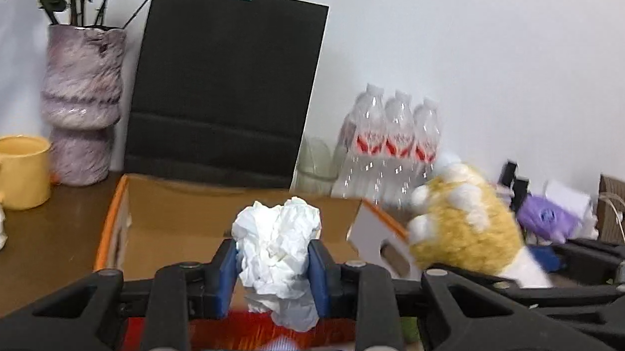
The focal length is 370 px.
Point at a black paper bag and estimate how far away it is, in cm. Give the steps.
Position in the image: (226, 69)
Endpoints: (137, 70), (307, 104)
Size in the image = √((307 − 137)² + (104 − 70)²) = 173 px
Physical size ≈ 24.8 cm
Depth = focal length × physical size ÷ size in the image = 370 × 24.8 ÷ 173 = 53.0 cm
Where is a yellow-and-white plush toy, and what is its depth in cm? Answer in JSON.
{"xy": [465, 227], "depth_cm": 16.2}
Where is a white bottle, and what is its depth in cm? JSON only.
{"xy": [399, 145], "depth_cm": 65.6}
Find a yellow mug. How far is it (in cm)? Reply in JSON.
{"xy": [16, 179], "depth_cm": 39.7}
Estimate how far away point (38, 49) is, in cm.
54.5
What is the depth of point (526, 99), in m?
0.75
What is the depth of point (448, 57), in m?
0.68
